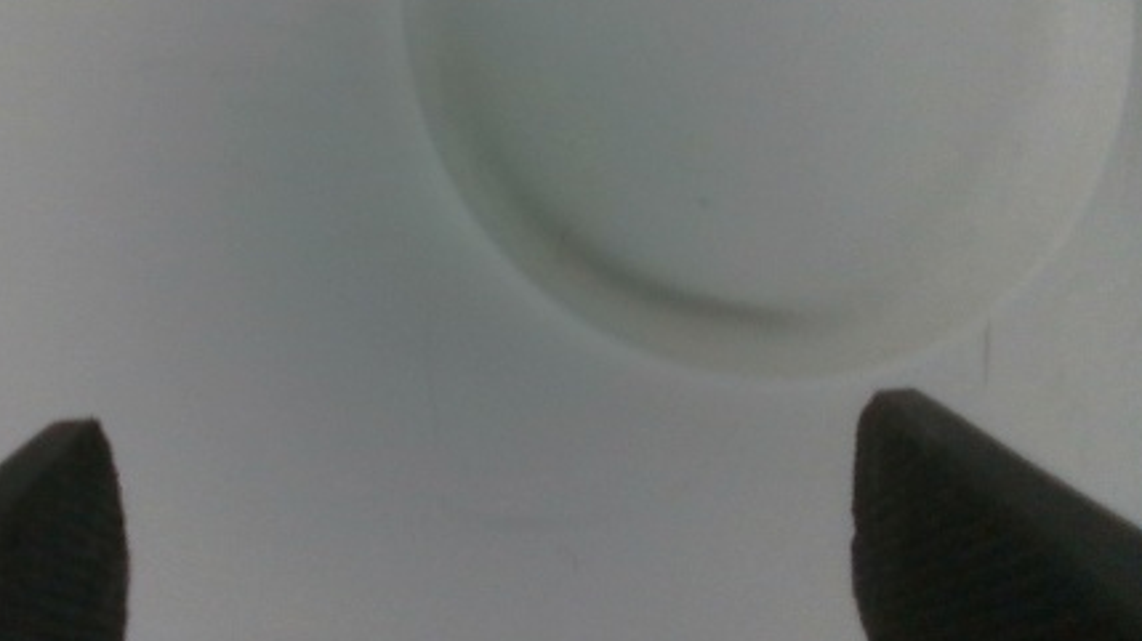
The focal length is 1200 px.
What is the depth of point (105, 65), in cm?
28.2
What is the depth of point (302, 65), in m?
0.288
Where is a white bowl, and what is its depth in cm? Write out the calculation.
Position in the image: (770, 25)
Endpoints: (405, 42), (1132, 42)
Apparent size = 1132 - 405 = 727 px
Actual size ≈ 19.0 cm
Depth = focal length · actual size / apparent size = 1200 · 19.0 / 727 = 31.4 cm
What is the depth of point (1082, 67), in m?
0.316
